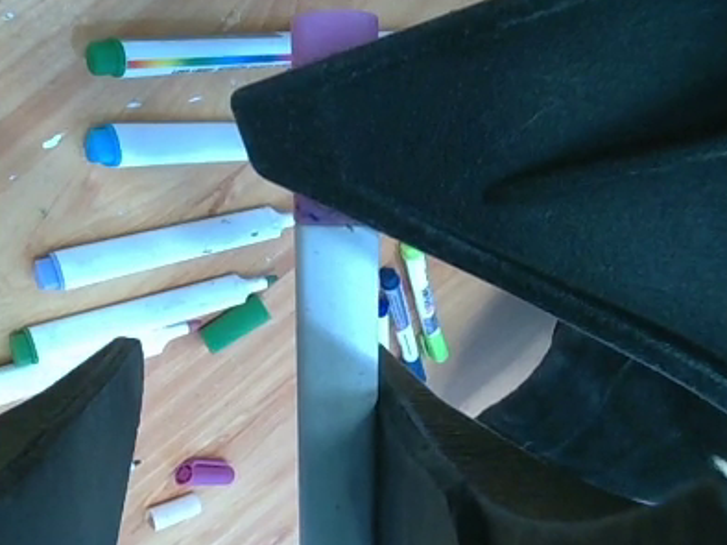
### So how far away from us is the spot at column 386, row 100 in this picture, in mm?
roughly 95 mm

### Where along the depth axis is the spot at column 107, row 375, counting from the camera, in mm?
roughly 117 mm

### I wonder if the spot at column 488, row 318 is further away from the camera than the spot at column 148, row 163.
yep

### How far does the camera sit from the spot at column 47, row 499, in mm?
roughly 85 mm

